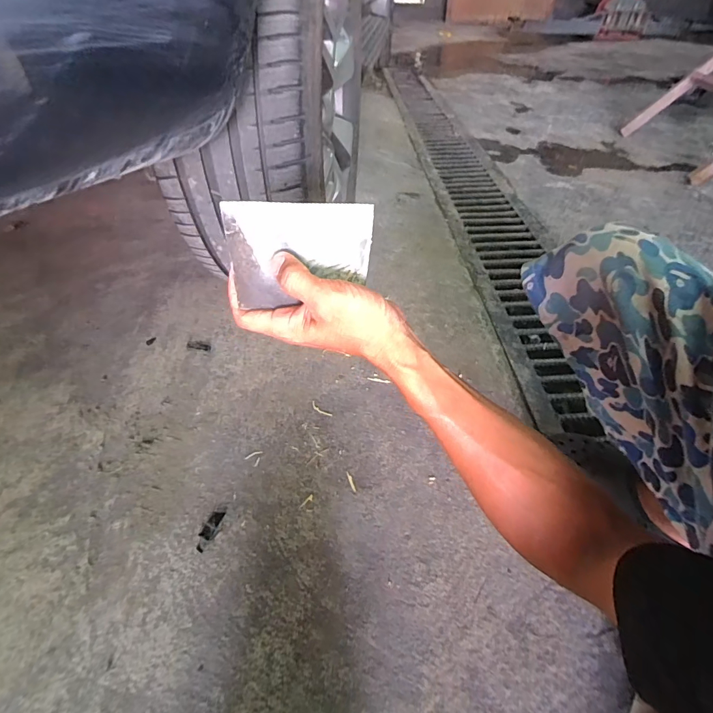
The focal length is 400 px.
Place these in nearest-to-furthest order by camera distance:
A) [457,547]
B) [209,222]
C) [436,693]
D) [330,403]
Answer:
[436,693] < [457,547] < [209,222] < [330,403]

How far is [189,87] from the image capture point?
36.0 cm

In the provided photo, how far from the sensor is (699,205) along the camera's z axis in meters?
1.42

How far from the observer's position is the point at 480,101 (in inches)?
90.53

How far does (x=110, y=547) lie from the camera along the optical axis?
1.863 feet

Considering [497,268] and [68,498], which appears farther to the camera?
[497,268]

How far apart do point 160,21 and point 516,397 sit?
76.1 centimetres

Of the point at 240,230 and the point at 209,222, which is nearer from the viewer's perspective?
the point at 240,230

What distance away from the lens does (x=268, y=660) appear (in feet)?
1.56

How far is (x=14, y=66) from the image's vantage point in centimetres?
22.1

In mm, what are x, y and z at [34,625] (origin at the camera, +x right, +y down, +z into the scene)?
(-404, 338, 505)

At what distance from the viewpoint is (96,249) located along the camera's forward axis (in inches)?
44.50

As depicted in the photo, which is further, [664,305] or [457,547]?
[457,547]

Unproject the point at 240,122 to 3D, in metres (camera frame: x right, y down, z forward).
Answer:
(-0.153, -0.307, 0.530)

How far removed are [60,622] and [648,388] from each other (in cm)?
75.0

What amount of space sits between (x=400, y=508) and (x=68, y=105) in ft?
1.92

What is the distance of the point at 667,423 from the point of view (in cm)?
43.3

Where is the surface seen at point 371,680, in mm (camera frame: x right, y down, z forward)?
(17, 375, 467)

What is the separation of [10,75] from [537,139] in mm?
2167

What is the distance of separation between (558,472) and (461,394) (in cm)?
9.4

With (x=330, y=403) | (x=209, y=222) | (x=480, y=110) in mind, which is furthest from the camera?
(x=480, y=110)

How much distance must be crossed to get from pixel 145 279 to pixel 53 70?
848mm

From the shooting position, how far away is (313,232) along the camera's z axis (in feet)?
1.09
